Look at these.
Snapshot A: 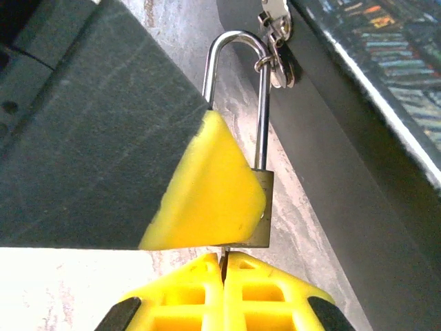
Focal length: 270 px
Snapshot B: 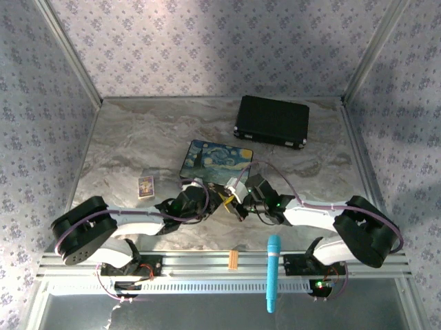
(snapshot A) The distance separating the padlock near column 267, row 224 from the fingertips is 0.02 m.
